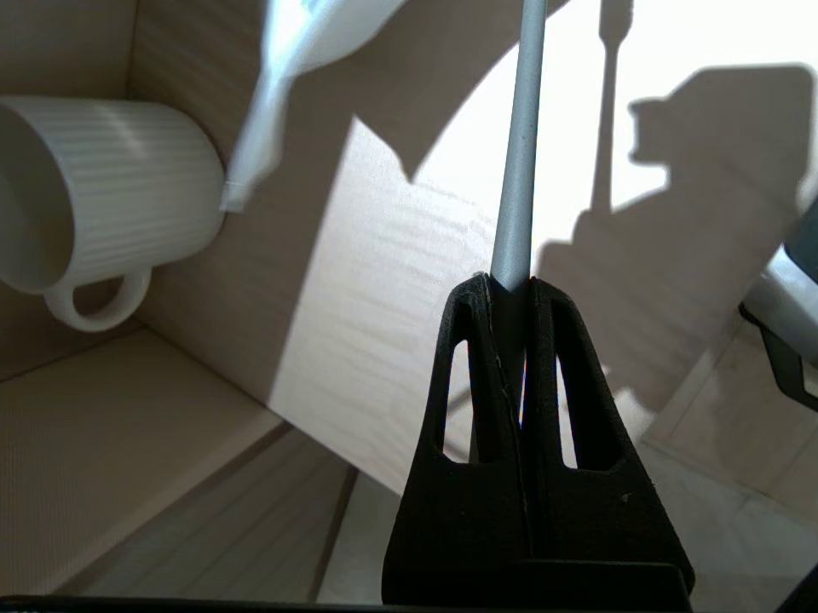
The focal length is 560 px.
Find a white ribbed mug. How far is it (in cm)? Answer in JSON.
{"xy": [76, 205], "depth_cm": 23.6}
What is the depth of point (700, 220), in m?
0.234
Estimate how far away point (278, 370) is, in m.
0.349
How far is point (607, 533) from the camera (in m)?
0.075
